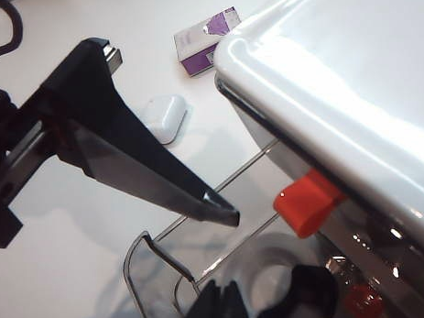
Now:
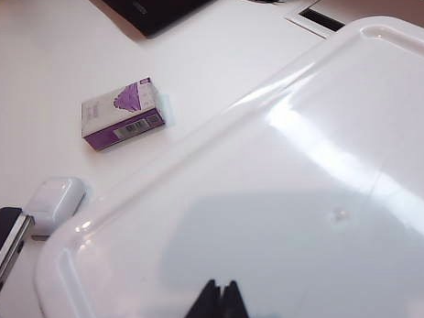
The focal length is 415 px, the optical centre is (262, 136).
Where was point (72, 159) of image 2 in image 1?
[169, 86]
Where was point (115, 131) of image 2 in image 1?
[208, 55]
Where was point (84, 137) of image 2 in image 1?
[181, 61]
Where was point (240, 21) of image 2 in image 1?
out of view
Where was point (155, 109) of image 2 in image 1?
hidden
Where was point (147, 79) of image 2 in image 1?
[232, 8]
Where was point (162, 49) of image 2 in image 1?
out of view
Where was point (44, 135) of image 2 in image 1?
[140, 70]
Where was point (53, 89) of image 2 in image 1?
[141, 34]
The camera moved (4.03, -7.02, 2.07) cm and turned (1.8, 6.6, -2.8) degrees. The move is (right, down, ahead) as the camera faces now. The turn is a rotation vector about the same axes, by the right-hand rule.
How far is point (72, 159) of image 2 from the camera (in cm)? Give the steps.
In image 1: (169, 86)
Lens distortion: small
With the camera's turn undone = (169, 86) rotated by (-1.8, -6.6, 2.8) degrees = (120, 92)
Shift in y = 92 − 159 = -67 px
Pixels from centre = 92 − 136 = -44 px
Depth = (focal length × move down − pixels from centre × move ahead) ÷ shift = (415 × (-7.02) − (-44) × 2.07) ÷ (-67) = (-2913.3 − (-91.08)) ÷ (-67) = -2822.22 ÷ (-67) = 42.1 cm
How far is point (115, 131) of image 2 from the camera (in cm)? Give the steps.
In image 1: (208, 55)
Lens distortion: small
With the camera's turn undone = (208, 55) rotated by (-1.8, -6.6, 2.8) degrees = (163, 63)
Shift in y = 63 − 131 = -68 px
Pixels from centre = 63 − 136 = -73 px
Depth = (focal length × move down − pixels from centre × move ahead) ÷ shift = (415 × (-7.02) − (-73) × 2.07) ÷ (-68) = (-2913.3 − (-151.11)) ÷ (-68) = -2762.19 ÷ (-68) = 40.6 cm
